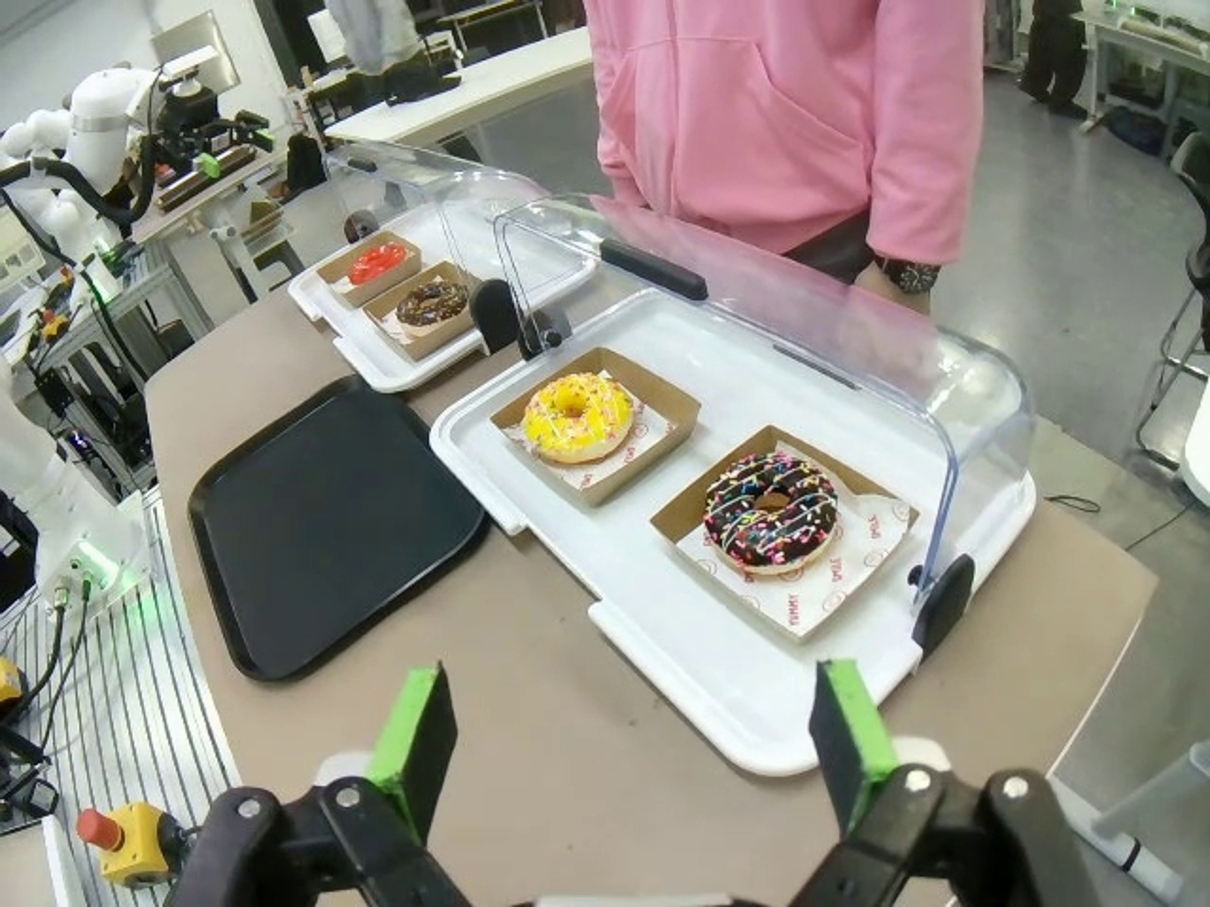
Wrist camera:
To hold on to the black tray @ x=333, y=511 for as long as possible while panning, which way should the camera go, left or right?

left

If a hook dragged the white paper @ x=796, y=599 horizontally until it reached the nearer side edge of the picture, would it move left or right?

right

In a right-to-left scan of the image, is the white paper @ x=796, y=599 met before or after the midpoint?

before

